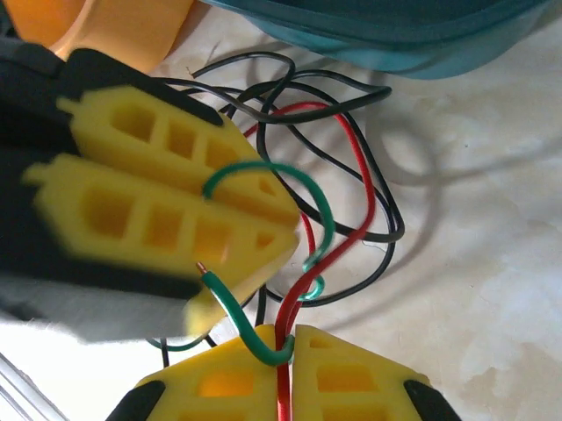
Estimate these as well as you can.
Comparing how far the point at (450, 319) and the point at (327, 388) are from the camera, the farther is the point at (450, 319).
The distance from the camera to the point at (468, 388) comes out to 147mm.
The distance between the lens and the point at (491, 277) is 144mm.
